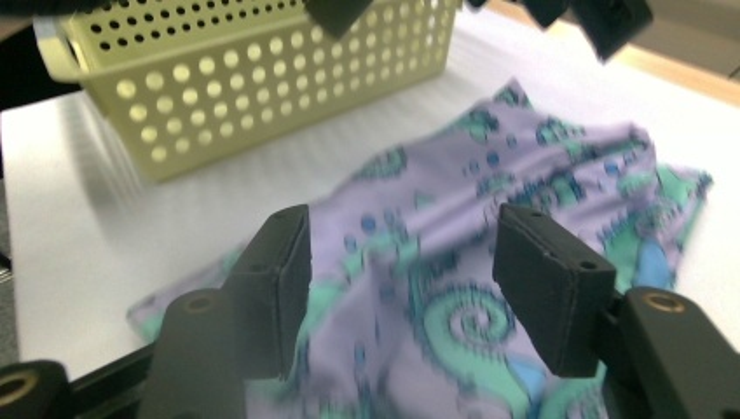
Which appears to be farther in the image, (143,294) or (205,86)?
(205,86)

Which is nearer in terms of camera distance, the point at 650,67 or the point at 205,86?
the point at 205,86

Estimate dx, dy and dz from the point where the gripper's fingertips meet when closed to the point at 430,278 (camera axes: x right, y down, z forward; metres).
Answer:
(0.021, 0.028, 0.076)

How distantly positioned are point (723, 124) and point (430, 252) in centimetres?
28.0

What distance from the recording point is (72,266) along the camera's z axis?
212mm

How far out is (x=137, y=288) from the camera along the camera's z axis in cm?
20.2

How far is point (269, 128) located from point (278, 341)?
0.230 m

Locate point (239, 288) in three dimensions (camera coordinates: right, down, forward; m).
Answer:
(-0.024, 0.015, 0.070)

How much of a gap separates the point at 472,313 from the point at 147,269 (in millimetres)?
175

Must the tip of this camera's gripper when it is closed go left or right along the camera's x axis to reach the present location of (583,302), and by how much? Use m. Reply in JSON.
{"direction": "right", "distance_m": 0.031}

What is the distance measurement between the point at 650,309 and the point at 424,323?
4.80 inches

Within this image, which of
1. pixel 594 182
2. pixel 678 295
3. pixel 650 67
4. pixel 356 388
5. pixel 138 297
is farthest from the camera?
pixel 650 67

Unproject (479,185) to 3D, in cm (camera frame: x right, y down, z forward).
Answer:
(6.5, -1.3, 22.4)

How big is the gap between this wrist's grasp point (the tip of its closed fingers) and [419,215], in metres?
0.097

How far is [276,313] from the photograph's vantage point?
7.0 cm

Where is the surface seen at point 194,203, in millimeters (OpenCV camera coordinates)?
(-113, -3, 245)

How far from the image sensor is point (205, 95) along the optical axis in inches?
9.21

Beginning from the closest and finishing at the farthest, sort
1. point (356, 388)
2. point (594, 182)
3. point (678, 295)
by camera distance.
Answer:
point (678, 295) → point (356, 388) → point (594, 182)

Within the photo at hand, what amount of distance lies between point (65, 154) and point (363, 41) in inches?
9.32

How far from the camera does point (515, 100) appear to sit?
0.272 metres

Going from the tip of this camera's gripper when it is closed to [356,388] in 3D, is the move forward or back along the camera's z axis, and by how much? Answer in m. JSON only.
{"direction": "forward", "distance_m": 0.043}

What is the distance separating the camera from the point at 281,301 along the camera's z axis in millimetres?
72

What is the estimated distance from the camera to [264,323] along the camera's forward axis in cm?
7.0

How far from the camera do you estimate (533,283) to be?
0.268 feet

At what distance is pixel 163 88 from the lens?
0.216 metres

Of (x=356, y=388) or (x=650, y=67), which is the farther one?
(x=650, y=67)

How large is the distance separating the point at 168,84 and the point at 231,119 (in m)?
0.046
